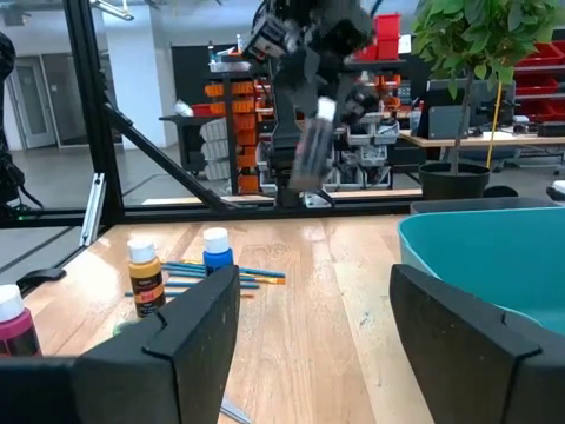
* **the surface at (246, 223) range from camera (inches):** 28.8
* **the surface at (258, 116) distance from lens (inches):** 102.4
* **further back: the surface at (53, 275) or the surface at (341, 299):** surface at (53, 275)
